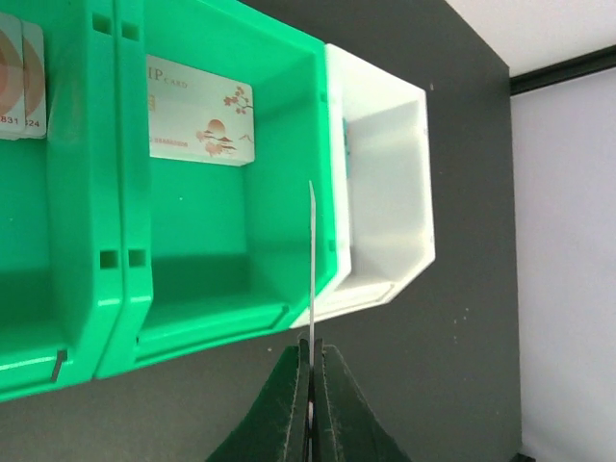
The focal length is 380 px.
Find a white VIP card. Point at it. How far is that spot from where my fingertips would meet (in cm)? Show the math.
Where the fingertips would meet: pixel (311, 364), depth: about 9.6 cm
White VIP card: pixel (202, 119), depth: about 23.5 cm
Ahead = object depth - fingertip depth = 23.5 - 9.6 = 13.9 cm
Right of the fingertips: about -6.7 cm
Down from the fingertips: about -10.5 cm
Distance = sqrt(ahead^2 + right^2 + down^2) = sqrt(13.9^2 + (-6.7)^2 + (-10.5)^2) = 18.7 cm
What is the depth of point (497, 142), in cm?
63.9
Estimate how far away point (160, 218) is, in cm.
22.8
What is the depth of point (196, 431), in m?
0.24
